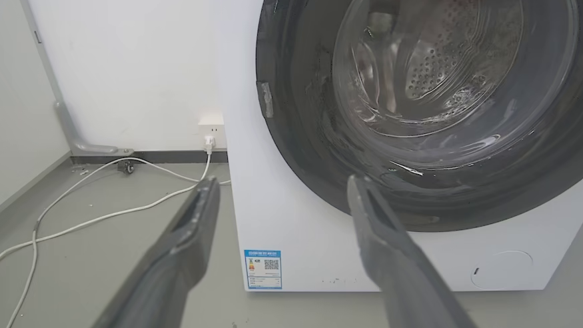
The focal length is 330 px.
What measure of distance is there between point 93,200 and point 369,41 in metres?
1.00

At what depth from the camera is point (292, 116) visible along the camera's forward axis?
447 mm

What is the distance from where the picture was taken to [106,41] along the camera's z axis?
40.06 inches

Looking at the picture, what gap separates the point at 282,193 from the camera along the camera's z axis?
547 mm

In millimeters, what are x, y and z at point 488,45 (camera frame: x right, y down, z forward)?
(274, -166, 451)

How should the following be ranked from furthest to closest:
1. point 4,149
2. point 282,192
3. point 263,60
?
point 4,149 → point 282,192 → point 263,60

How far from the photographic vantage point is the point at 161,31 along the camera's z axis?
99.9 centimetres

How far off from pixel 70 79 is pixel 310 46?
102.3 cm

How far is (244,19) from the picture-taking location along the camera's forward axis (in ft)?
1.34

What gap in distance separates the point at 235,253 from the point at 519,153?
643 millimetres

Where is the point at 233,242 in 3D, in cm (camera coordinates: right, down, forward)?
(-15.3, 20.6, 86.2)

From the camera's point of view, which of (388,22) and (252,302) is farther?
(252,302)

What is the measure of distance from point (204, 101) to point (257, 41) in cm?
76.7

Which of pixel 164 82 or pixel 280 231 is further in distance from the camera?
pixel 164 82

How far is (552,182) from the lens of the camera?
465 millimetres

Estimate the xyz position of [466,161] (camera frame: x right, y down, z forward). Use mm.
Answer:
(266, -4, 495)

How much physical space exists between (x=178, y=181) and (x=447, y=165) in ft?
2.96

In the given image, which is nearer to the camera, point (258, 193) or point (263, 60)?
point (263, 60)

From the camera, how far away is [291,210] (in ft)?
1.85

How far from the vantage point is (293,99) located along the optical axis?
0.44m

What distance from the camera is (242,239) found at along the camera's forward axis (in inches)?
23.60

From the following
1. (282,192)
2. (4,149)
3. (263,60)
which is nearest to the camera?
(263,60)

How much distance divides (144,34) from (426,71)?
2.877ft
